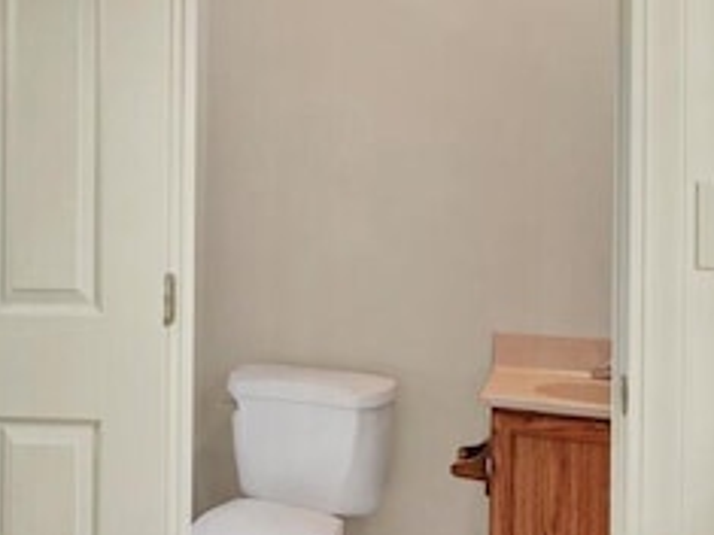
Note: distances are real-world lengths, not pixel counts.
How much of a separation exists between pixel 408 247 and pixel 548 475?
2.40 ft

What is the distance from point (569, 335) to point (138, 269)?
1.40 meters

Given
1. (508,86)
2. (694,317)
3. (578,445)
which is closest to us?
(694,317)

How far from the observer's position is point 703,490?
4.27 feet

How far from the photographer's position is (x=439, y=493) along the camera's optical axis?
2535 millimetres

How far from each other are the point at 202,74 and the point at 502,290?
105cm

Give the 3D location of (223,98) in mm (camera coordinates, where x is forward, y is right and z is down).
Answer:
(2597, -411, -511)

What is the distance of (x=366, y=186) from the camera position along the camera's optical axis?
2.53 meters

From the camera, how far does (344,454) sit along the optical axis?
2340 mm

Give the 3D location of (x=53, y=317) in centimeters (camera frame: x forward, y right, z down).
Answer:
(134, -49, 8)

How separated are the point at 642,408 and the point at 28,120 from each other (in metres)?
0.98

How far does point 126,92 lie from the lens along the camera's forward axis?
4.37 feet

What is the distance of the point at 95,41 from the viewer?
132 centimetres

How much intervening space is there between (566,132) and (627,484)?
127cm

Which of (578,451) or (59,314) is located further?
(578,451)

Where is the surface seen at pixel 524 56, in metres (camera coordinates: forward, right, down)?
(2.42, 0.41, -0.56)

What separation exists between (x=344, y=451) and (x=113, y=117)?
1.28m

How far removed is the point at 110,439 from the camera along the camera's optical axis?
1.37 m

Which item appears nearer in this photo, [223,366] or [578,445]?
[578,445]

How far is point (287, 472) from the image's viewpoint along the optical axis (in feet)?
7.73

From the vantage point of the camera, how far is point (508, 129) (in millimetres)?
2442

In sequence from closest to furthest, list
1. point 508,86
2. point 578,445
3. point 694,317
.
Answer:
point 694,317, point 578,445, point 508,86
